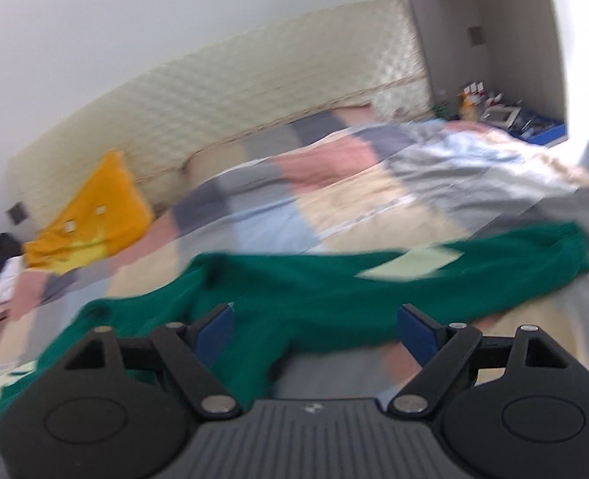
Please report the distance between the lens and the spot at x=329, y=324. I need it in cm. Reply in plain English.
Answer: Somewhere near 42.8 cm.
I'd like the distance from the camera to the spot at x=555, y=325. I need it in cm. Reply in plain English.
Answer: The camera is 30.3 cm from the spot at x=555, y=325.
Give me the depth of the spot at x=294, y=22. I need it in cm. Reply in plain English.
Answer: Its depth is about 101.0 cm.
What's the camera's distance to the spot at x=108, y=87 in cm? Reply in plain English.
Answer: Its depth is about 103.9 cm.
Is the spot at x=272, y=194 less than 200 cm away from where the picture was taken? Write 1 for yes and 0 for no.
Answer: 1
